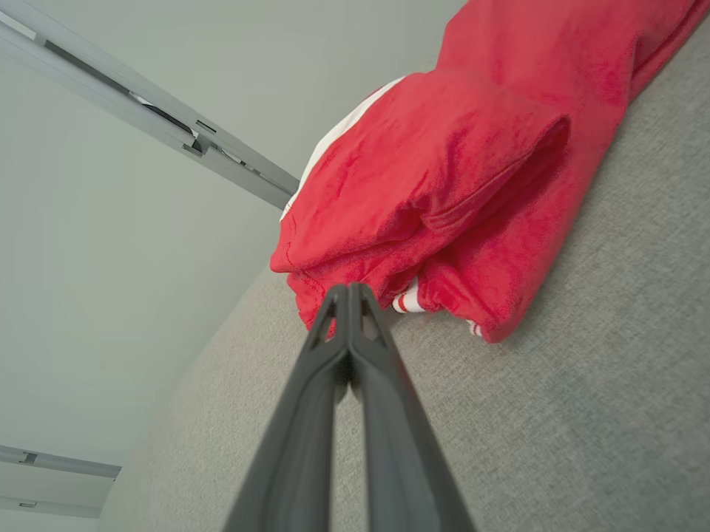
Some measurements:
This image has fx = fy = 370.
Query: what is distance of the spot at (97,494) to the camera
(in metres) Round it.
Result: Roughly 0.90 m.
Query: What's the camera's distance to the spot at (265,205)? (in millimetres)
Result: 703 mm from the camera.
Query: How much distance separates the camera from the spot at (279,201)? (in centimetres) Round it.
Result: Looks like 70 cm.
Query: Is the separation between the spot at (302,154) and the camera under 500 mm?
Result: no
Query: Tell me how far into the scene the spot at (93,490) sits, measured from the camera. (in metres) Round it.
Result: Somewhere near 0.90 m.
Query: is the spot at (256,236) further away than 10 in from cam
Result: yes
